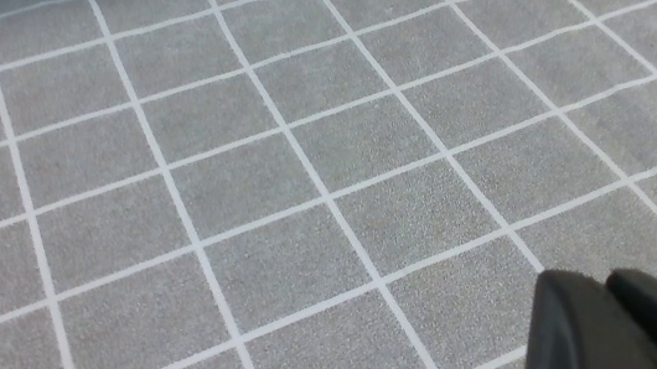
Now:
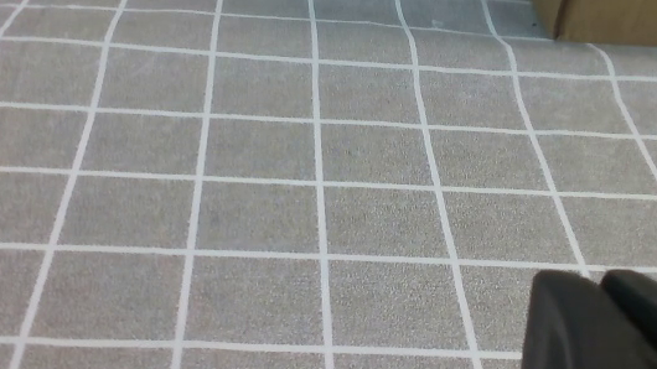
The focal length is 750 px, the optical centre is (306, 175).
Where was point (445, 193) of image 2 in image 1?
[173, 171]
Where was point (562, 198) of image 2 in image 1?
[292, 130]
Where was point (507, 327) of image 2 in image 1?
[265, 296]
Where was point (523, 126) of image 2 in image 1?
[239, 65]
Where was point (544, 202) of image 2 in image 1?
[276, 141]
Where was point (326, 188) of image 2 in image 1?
[39, 217]
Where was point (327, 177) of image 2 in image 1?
[38, 203]
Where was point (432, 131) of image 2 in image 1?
[144, 106]
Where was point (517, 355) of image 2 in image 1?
[281, 323]
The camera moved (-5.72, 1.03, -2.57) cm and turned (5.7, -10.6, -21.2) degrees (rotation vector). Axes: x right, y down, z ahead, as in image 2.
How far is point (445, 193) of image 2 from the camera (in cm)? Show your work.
In image 1: (173, 171)
Lens distortion: small
Without the rotation = (173, 171) rotated by (-5.7, 10.6, 21.2) degrees = (307, 222)
Disparity in x = 307 − 445 = -138 px
Pixels from centre = 307 − 306 = 1 px
Depth = (focal length × move right − pixels from centre × move ahead) ÷ disparity = (750 × (-5.72) − 1 × (-2.57)) ÷ (-138) = (-4290 − (-2.57)) ÷ (-138) = -4287.43 ÷ (-138) = 31.1 cm
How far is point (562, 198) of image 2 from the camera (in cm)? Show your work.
In image 1: (292, 130)
Lens distortion: small
Without the rotation = (292, 130) rotated by (-5.7, 10.6, 21.2) degrees = (433, 227)
Disparity in x = 433 − 562 = -129 px
Pixels from centre = 433 − 306 = 127 px
Depth = (focal length × move right − pixels from centre × move ahead) ÷ disparity = (750 × (-5.72) − 127 × (-2.57)) ÷ (-129) = (-4290 − (-326.39)) ÷ (-129) = -3963.61 ÷ (-129) = 30.7 cm
